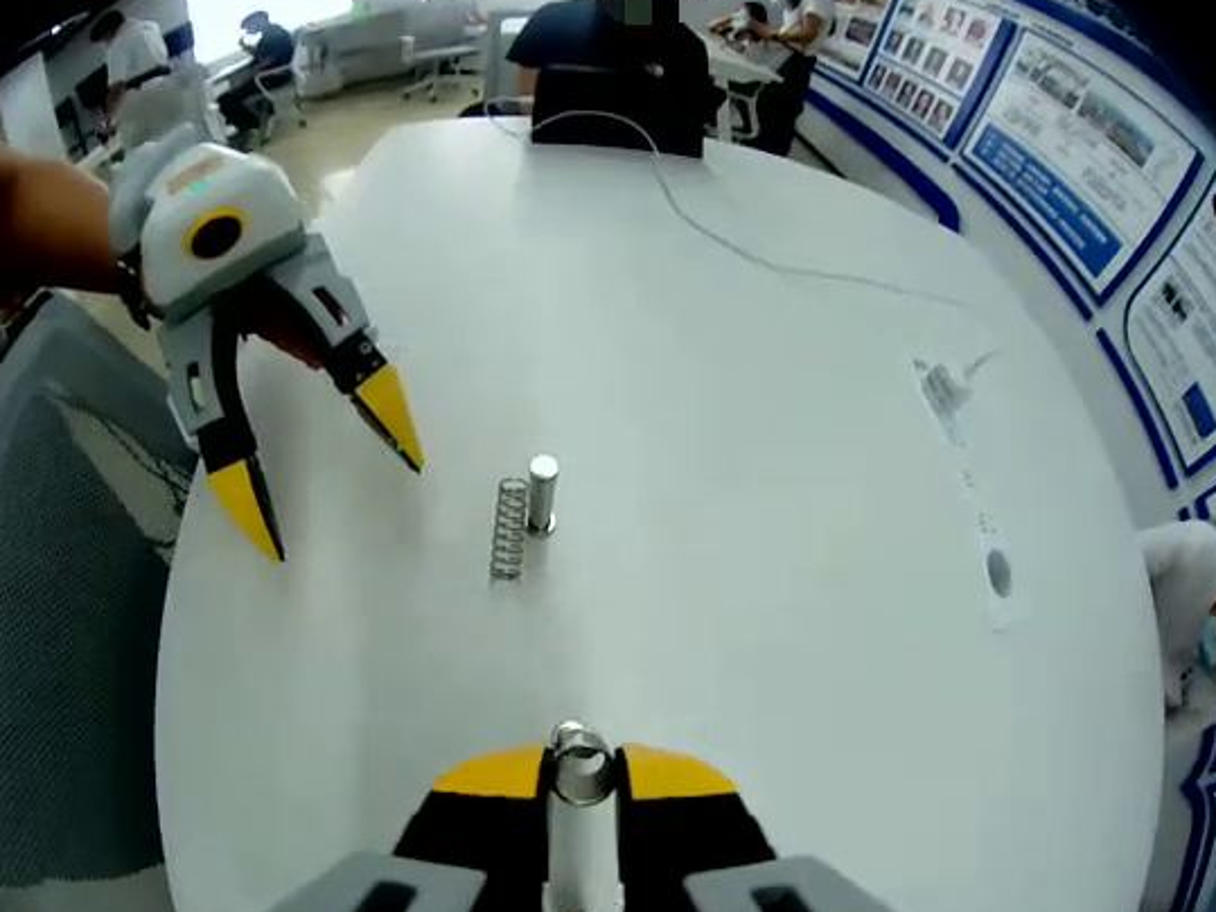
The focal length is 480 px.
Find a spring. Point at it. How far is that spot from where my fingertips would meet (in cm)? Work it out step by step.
Where the fingertips would meet: at (599, 740), depth ≈ 12.5 cm
Spring: at (510, 520), depth ≈ 24.8 cm
Ahead = object depth − fingertip depth = 24.8 − 12.5 = 12.3 cm
Right of the fingertips ≈ -4.3 cm
Down from the fingertips ≈ -6.3 cm
Distance = √(ahead² + right² + down²) = √(12.3² + (-4.3)² + (-6.3)²) = 14.5 cm
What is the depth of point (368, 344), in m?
0.187
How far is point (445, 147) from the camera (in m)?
0.440
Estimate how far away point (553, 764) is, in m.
0.110
